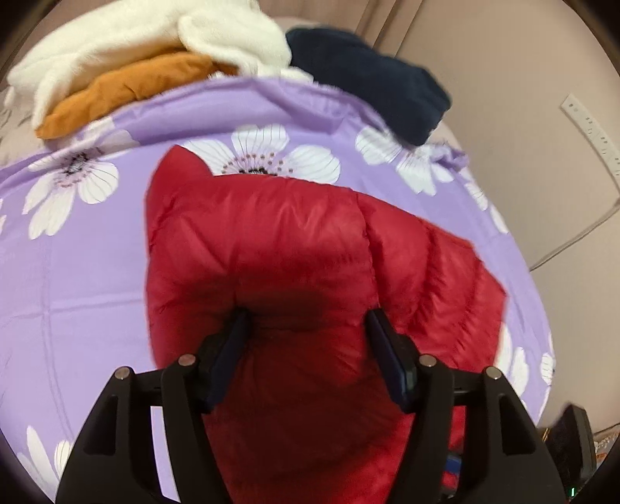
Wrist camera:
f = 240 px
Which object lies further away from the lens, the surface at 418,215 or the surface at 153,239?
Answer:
surface at 418,215
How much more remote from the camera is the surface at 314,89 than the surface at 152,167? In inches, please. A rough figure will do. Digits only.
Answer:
3
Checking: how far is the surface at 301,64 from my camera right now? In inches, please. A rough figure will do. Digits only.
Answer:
14
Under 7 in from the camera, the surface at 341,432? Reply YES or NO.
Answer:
YES
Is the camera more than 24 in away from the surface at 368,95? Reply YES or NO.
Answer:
NO
